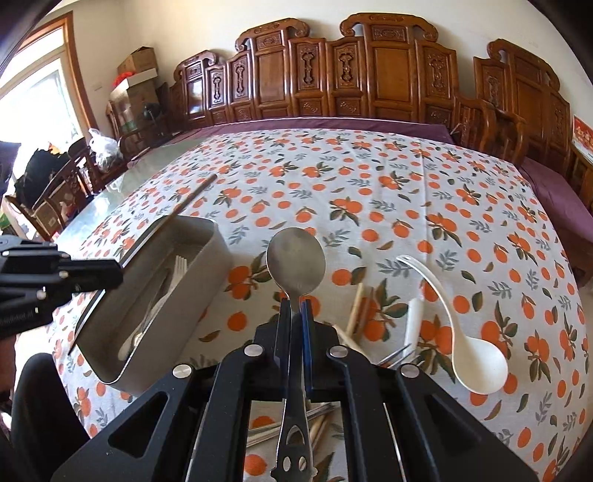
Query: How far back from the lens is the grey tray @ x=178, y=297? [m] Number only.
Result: 0.18
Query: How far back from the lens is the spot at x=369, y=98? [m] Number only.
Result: 0.95
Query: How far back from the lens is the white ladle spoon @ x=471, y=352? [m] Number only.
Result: 0.14
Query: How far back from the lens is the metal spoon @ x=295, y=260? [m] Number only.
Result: 0.14
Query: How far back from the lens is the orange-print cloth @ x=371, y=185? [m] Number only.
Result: 0.34
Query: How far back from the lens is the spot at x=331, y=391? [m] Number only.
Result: 0.07
